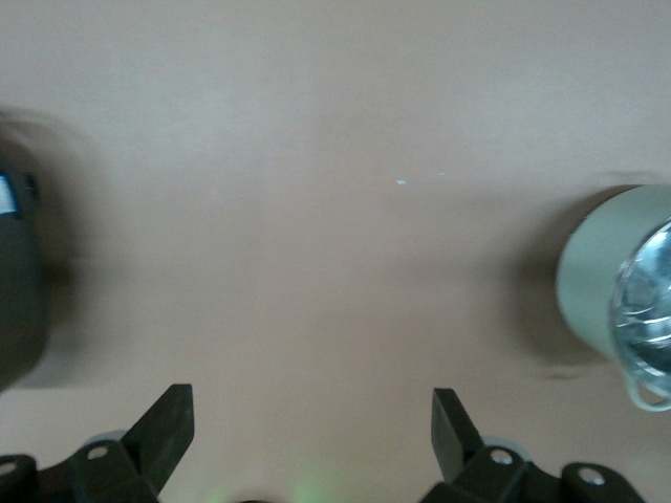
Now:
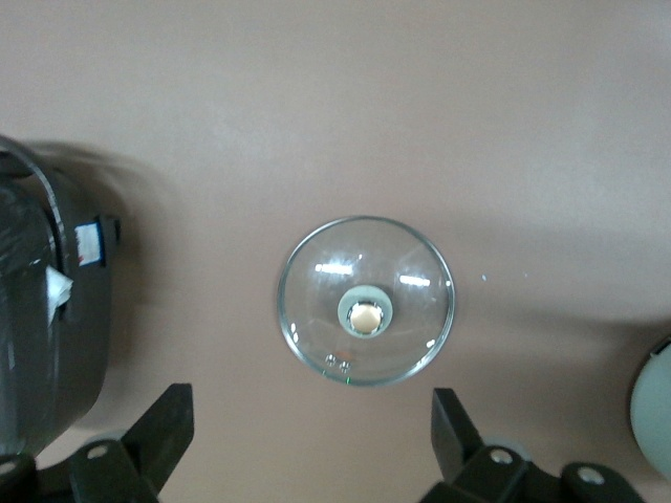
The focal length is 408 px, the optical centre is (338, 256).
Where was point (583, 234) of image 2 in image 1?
[491, 124]
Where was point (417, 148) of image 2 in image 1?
[315, 59]
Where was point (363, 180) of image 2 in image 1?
[267, 100]
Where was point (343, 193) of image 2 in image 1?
[249, 116]
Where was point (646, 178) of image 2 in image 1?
[543, 59]
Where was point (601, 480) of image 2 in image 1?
on the gripper
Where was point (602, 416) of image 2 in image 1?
[534, 302]
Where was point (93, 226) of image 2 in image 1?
[1, 179]
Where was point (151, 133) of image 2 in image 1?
[46, 80]
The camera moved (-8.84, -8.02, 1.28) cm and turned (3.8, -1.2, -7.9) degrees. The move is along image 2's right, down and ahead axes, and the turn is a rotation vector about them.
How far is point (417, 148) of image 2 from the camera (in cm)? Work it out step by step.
In image 1: (315, 59)
Lens distortion: small
Without the rotation = (315, 59) rotated by (-3.8, 1.2, 7.9) degrees = (349, 91)
Shift in x = 349 - 417 = -68 px
Pixels from centre = 349 - 338 = 11 px
Depth = (focal length · move right - pixels from centre · move ahead) / shift = (408 · (-8.84) - 11 · 1.28) / (-68) = (-3606.72 - 14.08) / (-68) = -3620.8 / (-68) = 53.2 cm
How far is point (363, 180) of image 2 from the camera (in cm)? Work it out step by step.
In image 1: (267, 100)
Lens distortion: small
Without the rotation = (267, 100) rotated by (-3.8, 1.2, 7.9) degrees = (297, 123)
Shift in x = 297 - 363 = -66 px
Pixels from centre = 297 - 338 = -41 px
Depth = (focal length · move right - pixels from centre · move ahead) / shift = (408 · (-8.84) - (-41) · 1.28) / (-66) = (-3606.72 - (-52.48)) / (-66) = -3554.24 / (-66) = 53.9 cm
